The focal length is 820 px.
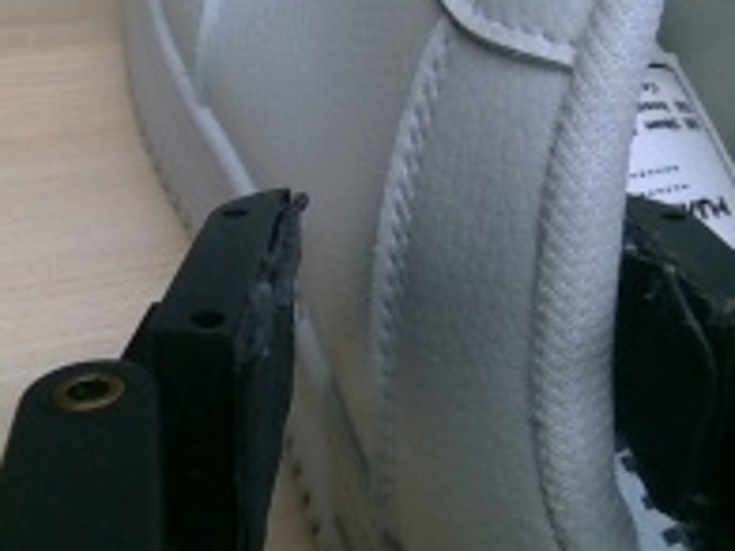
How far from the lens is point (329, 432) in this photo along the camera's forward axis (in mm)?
125

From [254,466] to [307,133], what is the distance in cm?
6.0

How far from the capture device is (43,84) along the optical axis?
18.3 cm

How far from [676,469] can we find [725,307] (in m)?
0.017

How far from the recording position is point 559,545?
0.092 metres

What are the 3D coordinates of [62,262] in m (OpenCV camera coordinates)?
(-0.060, -0.003, 0.162)

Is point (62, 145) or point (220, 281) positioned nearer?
point (220, 281)

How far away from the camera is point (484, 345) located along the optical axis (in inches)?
3.69

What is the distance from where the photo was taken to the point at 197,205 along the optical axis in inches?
6.27

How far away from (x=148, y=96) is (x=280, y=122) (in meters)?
0.055

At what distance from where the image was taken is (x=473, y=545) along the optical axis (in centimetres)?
9.9

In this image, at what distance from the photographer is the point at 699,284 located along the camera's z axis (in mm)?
79

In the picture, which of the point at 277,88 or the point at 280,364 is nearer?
the point at 280,364

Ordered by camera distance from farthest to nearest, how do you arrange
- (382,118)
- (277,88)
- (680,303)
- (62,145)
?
(62,145) → (277,88) → (382,118) → (680,303)

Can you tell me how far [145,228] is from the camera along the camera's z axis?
6.69 inches

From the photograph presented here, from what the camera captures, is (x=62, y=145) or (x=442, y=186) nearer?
(x=442, y=186)

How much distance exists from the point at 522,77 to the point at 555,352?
3.0 cm

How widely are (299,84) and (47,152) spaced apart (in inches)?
3.00

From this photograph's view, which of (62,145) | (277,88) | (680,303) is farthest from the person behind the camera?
(62,145)

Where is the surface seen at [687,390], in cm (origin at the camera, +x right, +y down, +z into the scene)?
(3.0, 1.1, 7.8)

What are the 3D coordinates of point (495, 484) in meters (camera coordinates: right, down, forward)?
(0.015, 0.024, 0.095)

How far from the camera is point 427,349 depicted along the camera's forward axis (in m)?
0.099
